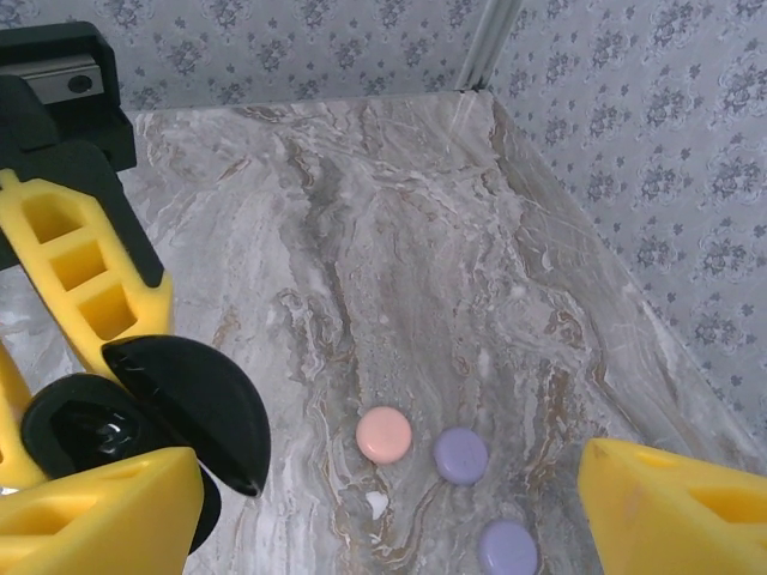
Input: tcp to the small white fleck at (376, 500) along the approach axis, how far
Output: approx. 21.2 cm
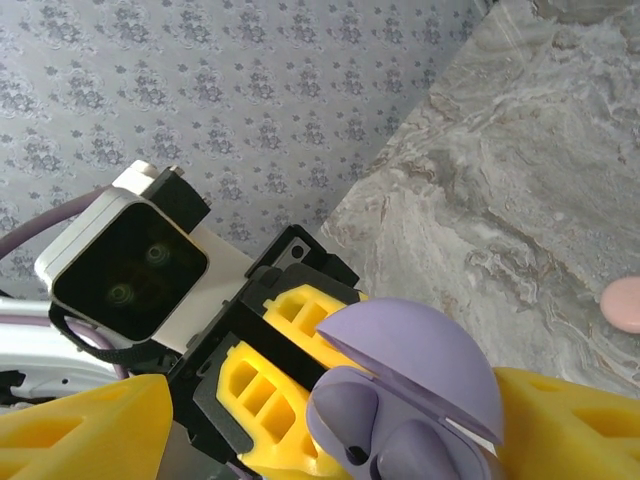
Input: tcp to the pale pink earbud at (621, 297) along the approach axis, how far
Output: approx. 21.0 cm
